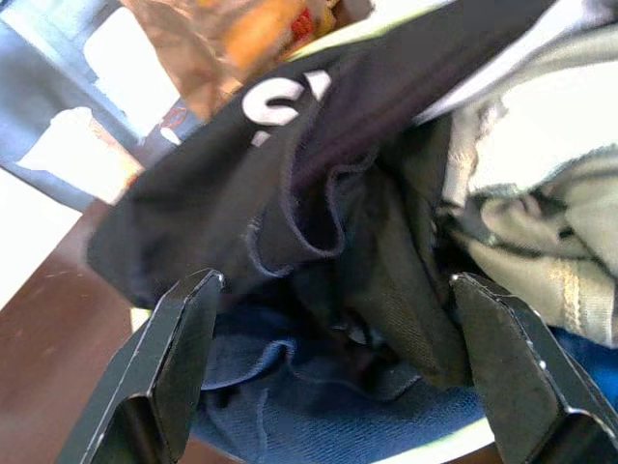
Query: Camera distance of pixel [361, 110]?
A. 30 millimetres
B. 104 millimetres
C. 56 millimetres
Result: B
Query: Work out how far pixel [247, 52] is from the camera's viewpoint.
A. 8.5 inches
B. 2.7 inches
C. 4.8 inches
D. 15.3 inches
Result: D
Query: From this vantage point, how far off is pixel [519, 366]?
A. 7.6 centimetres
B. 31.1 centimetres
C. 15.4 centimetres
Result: A
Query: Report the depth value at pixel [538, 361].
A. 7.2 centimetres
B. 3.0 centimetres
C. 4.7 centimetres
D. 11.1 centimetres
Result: A
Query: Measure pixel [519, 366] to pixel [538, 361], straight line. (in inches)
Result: 0.2 inches
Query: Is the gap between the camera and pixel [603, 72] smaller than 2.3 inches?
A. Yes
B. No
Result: B
